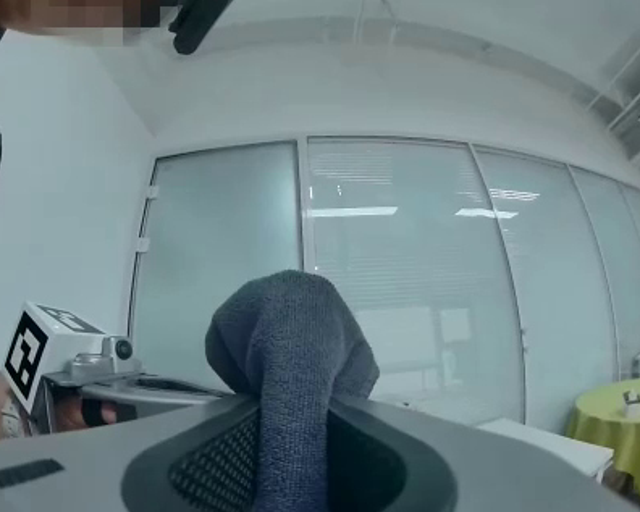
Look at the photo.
the spot at column 193, row 369 observed depth (mm): 943
distance camera to the spot at column 466, row 386 (mm): 978
3D distance between the spot at column 416, row 310 and the spot at column 454, row 247 (mm): 395
